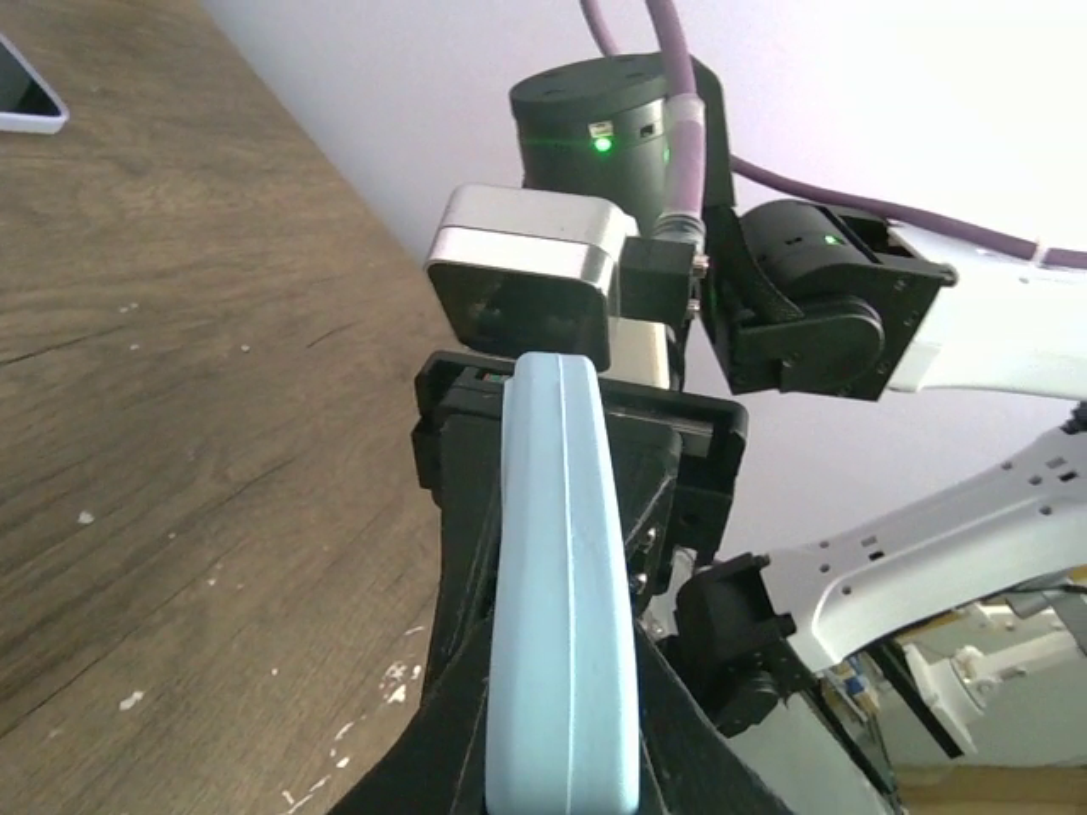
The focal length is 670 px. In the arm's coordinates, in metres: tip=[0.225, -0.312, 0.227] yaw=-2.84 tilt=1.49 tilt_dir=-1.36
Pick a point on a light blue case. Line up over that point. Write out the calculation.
Light blue case: pixel (564, 754)
Spot straight below the gripper: below the image
Error right in the image ≈ -0.018 m
Error up in the image ≈ -0.031 m (as if seen from straight overhead; perspective puts the point's pixel above the landing spot)
Image right, in the arm's axes = (cos(yaw), sin(yaw)) = (cos(-2.84), sin(-2.84)) = (-0.955, -0.297)
Image up, in the arm's axes = (-sin(yaw), cos(yaw)) = (0.297, -0.955)
Move = error right × image right + error up × image up = -0.018 × (-0.955, -0.297) + (-0.031) × (0.297, -0.955) = (0.008, 0.035) m
Target = tip + move = (0.225, -0.312) + (0.008, 0.035) = (0.233, -0.277) m
Length of the move = √(0.008² + 0.035²) = 0.036 m
Already lined up (within 0.02 m)? 0.036 ≥ 0.02, so no
